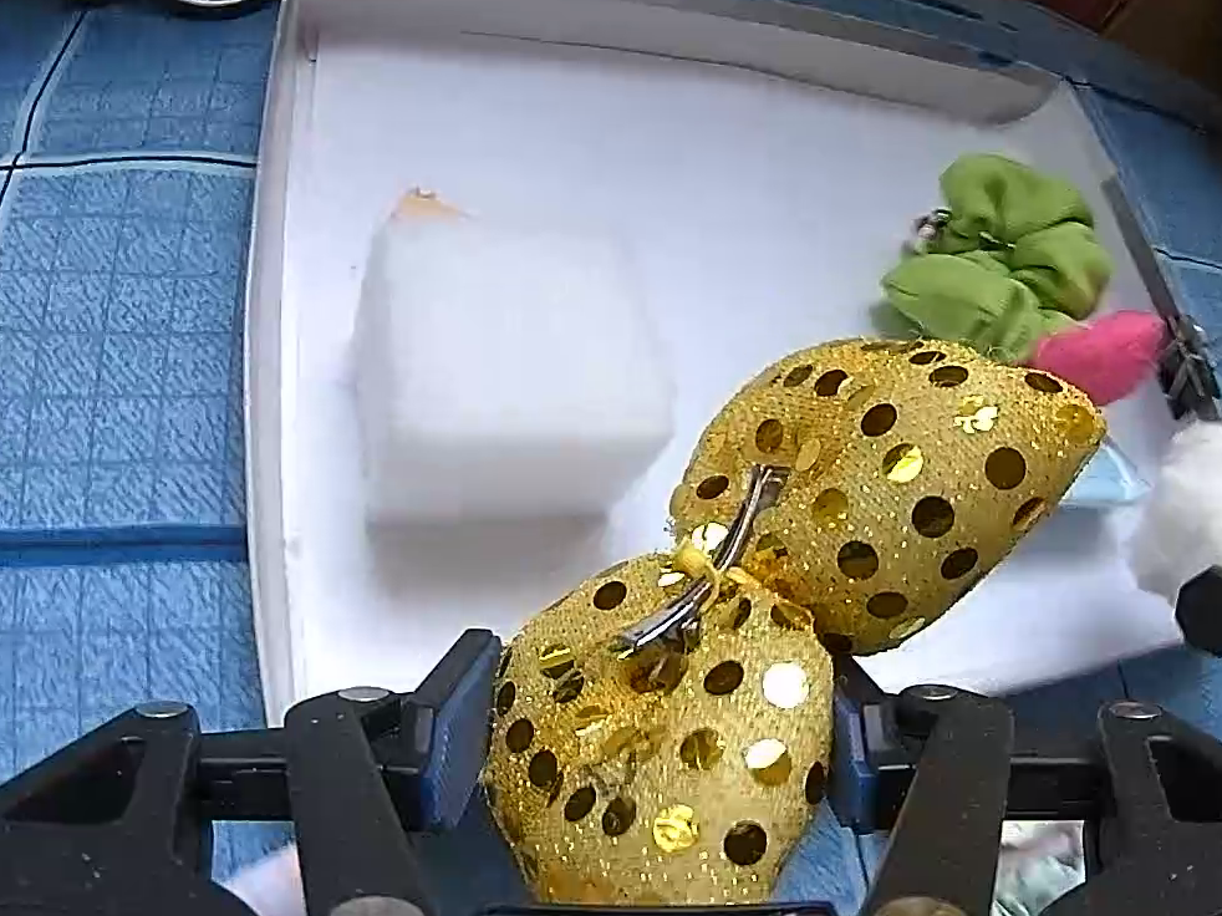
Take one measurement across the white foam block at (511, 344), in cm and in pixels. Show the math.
True size: about 6.6 cm
Edges: (507, 227), (518, 521)
Size in the image = sqrt((518 - 507)^2 + (521 - 227)^2) = 294 px
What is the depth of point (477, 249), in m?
0.20
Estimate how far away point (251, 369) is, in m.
0.18
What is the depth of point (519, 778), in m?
0.12
